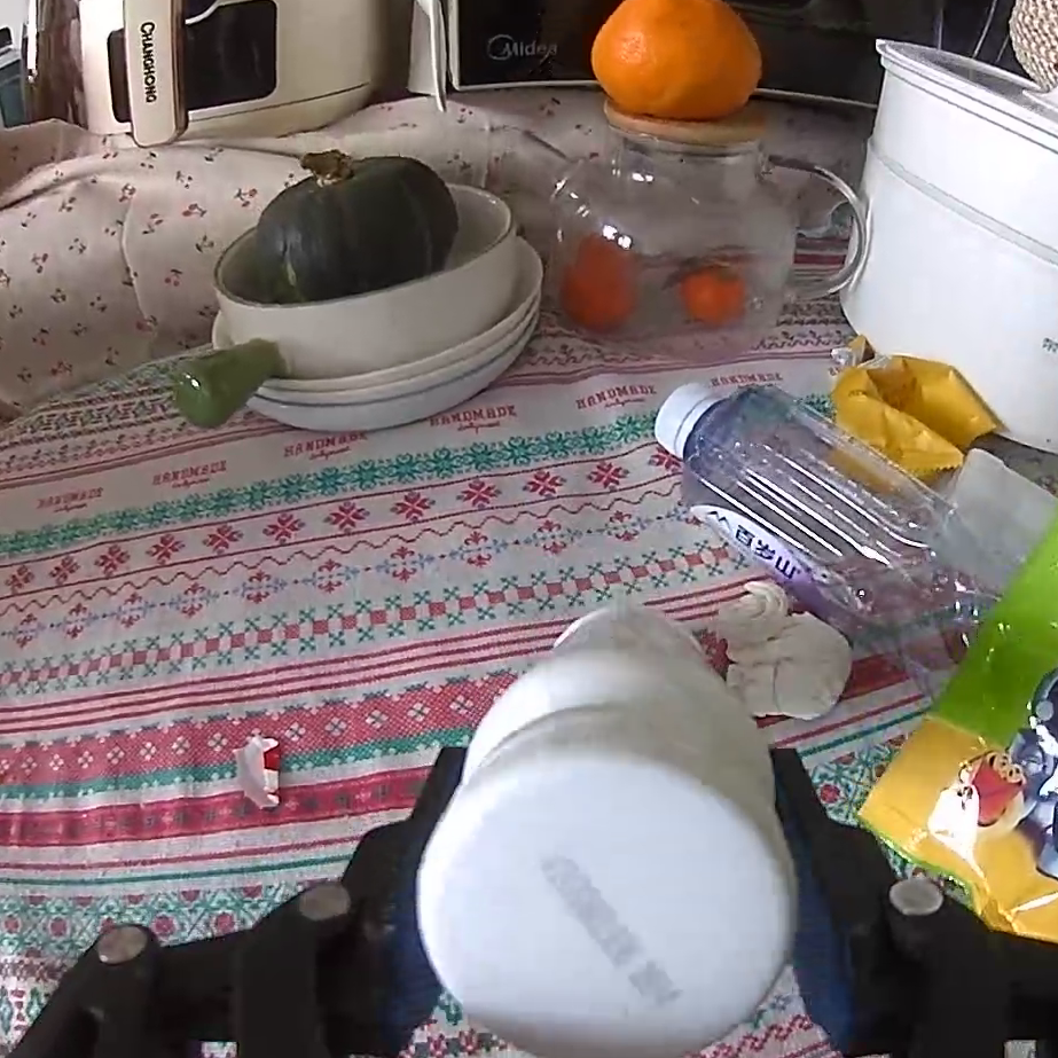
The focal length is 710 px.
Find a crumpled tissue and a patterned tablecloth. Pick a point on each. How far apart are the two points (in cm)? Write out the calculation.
Crumpled tissue: at (785, 655), depth ~ 22.6 cm
Patterned tablecloth: at (189, 614), depth ~ 24.2 cm
Difference across the image ~ 22.4 cm
Depth difference = 24.2 - 22.6 = 1.6 cm
Straight-line distance = sqrt(difference across the image**2 + depth difference**2) = sqrt(22.4**2 + 1.6**2) = 22.5 cm
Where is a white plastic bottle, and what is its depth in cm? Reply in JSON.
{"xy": [608, 844], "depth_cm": 6.5}
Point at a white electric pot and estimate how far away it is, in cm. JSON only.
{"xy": [1026, 259], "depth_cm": 25.5}
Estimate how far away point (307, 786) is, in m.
0.207
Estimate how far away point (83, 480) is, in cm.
28.0
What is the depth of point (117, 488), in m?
0.279
